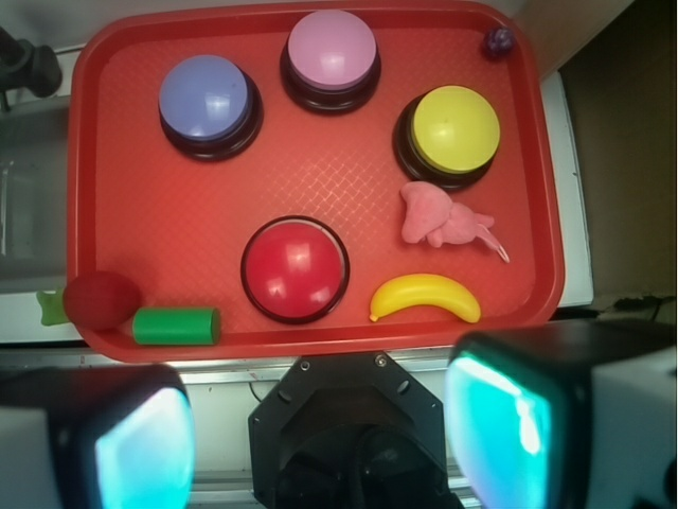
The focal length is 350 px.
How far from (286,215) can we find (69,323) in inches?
8.25

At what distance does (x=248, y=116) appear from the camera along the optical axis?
278 mm

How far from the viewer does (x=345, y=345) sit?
27.5 centimetres

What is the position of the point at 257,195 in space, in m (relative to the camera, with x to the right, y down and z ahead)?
(-0.054, -0.053, 0.292)

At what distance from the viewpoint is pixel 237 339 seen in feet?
0.912

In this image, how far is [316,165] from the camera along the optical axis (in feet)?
0.967

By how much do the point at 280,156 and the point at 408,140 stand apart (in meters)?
0.106

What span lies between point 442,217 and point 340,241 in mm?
79

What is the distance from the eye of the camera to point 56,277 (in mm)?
290

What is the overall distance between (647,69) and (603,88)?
0.152 ft

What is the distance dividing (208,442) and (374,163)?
0.892 feet

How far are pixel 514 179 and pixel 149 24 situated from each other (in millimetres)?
349

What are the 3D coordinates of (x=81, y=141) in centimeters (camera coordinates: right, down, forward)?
(-20.5, -10.0, 28.4)

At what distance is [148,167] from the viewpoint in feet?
0.964

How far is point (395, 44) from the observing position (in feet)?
0.999

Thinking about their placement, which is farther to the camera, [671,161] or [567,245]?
[567,245]

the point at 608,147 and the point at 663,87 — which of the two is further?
the point at 608,147

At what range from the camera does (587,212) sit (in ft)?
1.006

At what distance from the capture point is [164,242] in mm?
290

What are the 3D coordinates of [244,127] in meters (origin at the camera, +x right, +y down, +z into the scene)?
(-0.063, -0.107, 0.281)

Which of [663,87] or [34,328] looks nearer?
[663,87]
